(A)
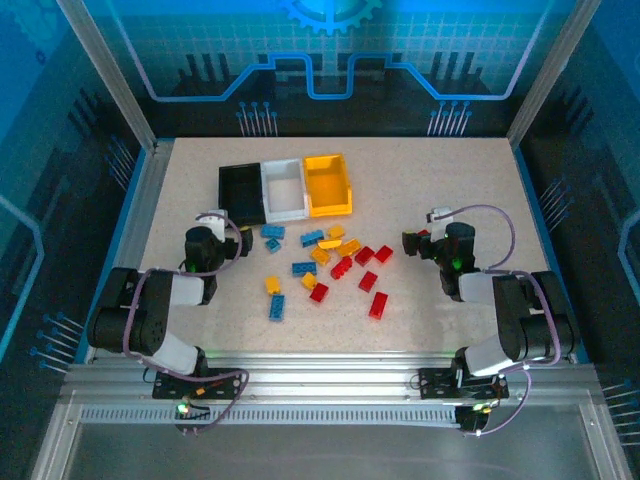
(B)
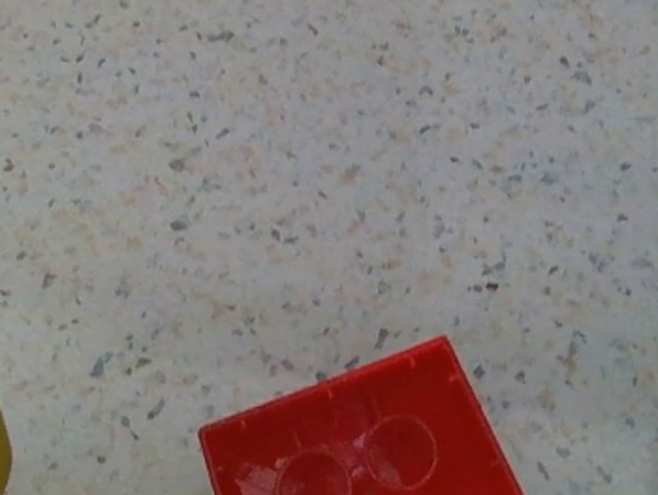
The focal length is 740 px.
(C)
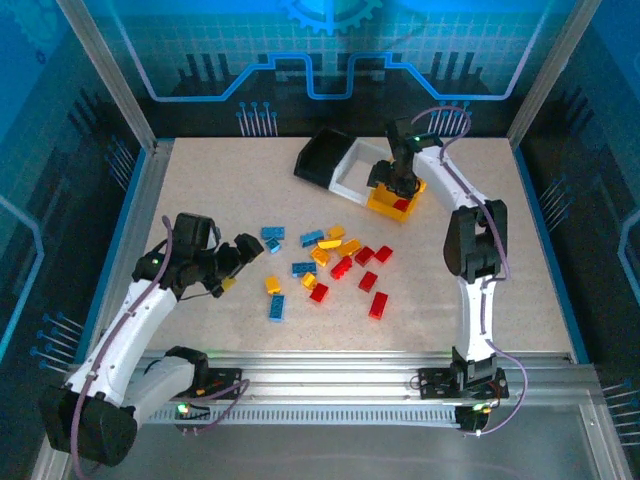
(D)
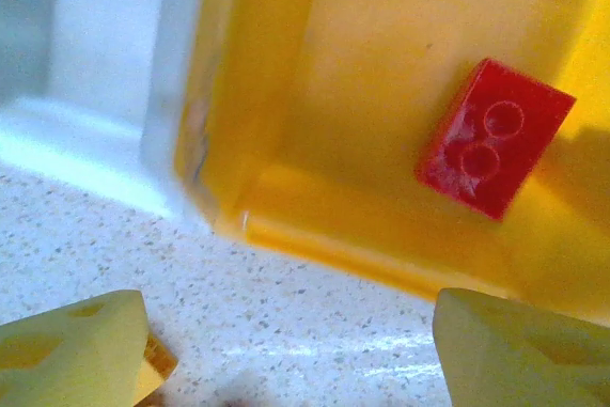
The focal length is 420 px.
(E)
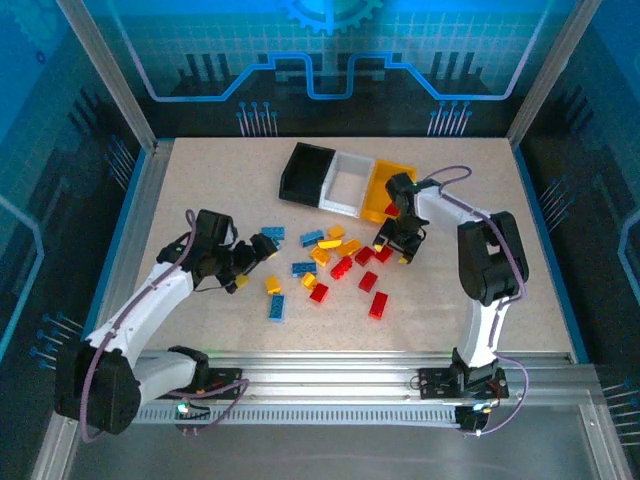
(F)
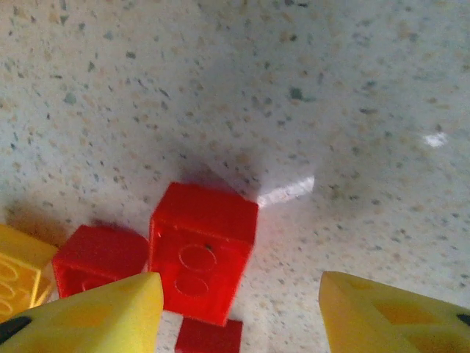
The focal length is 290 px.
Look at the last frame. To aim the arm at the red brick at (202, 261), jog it 1.2cm to the left and 0.8cm up.
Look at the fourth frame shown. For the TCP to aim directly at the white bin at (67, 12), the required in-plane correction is 10.3cm to the left and 4.6cm up.
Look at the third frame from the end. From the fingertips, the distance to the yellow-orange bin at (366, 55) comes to 11.1cm.
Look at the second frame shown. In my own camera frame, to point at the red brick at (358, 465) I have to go down.
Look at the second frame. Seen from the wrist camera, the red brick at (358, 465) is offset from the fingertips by 0.1cm to the left.
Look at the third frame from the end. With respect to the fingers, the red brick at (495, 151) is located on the right.
